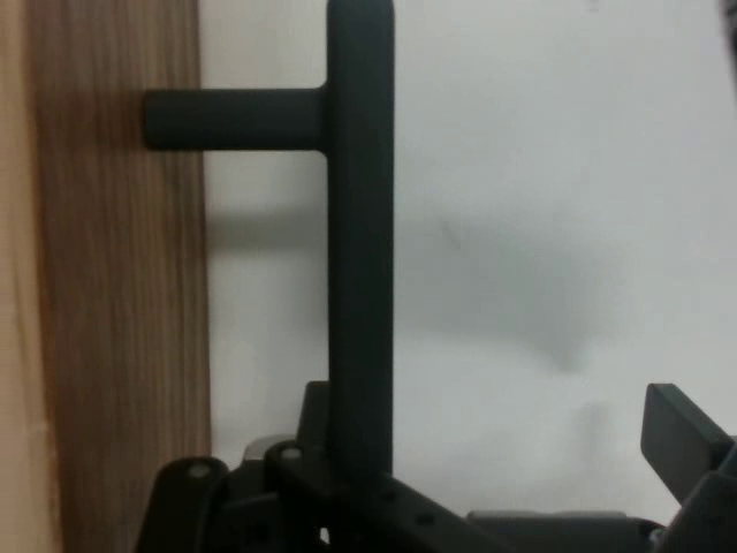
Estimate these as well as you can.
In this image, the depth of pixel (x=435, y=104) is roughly 23 centimetres.
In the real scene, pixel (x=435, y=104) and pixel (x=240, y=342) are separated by 10 centimetres, point to point.
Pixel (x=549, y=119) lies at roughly 23 centimetres from the camera.
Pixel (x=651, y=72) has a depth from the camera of 23 centimetres.
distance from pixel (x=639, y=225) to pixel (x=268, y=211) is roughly 12 centimetres
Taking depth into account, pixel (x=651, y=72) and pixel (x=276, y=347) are 15 centimetres apart.
